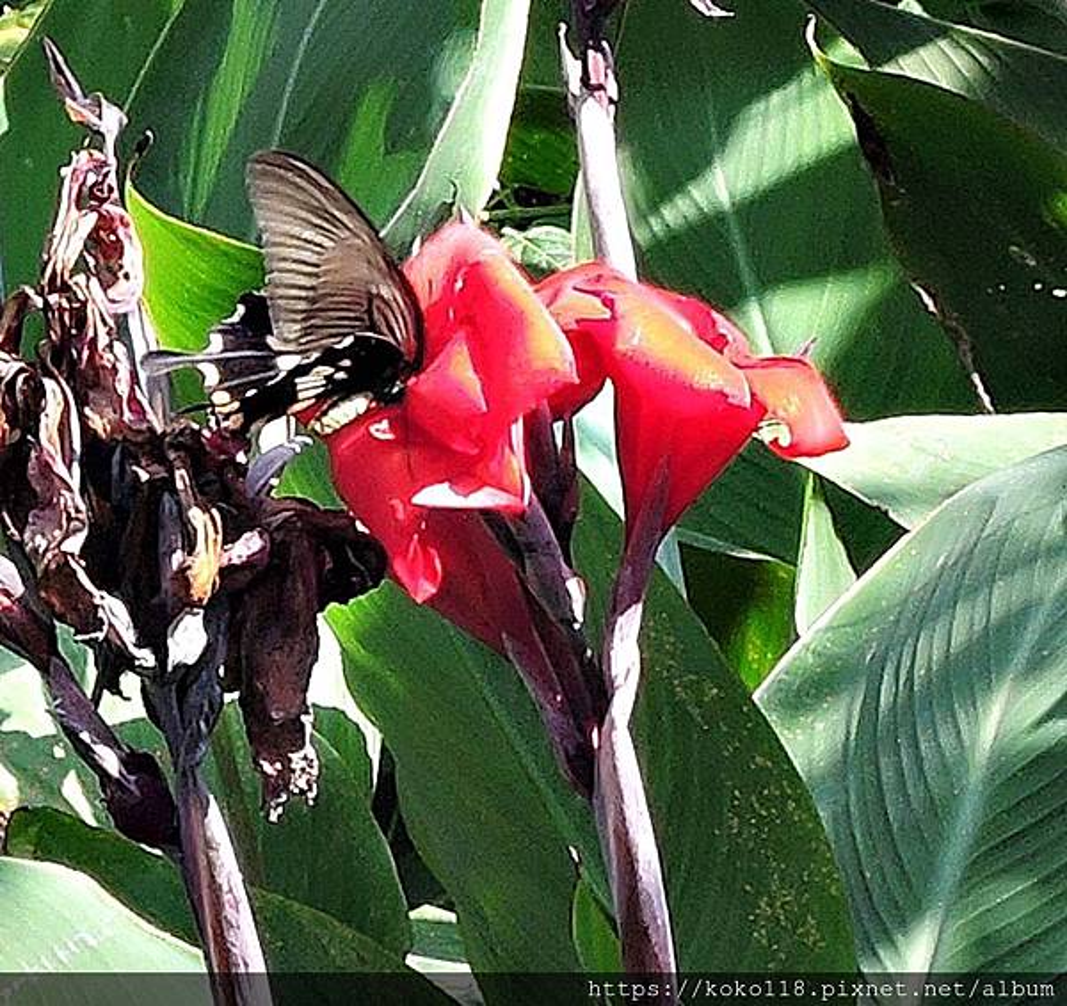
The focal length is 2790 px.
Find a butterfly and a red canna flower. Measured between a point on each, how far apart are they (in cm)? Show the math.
Butterfly: at (310, 311), depth ≈ 50.0 cm
Red canna flower: at (562, 370), depth ≈ 48.5 cm
Offset across the image ≈ 4.6 cm
Depth offset = 50.0 - 48.5 = 1.5 cm
Distance = √(offset across the image² + depth offset²) = √(4.6² + 1.5²) = 4.8 cm
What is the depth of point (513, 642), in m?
0.527
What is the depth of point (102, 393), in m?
0.489
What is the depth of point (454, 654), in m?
0.745
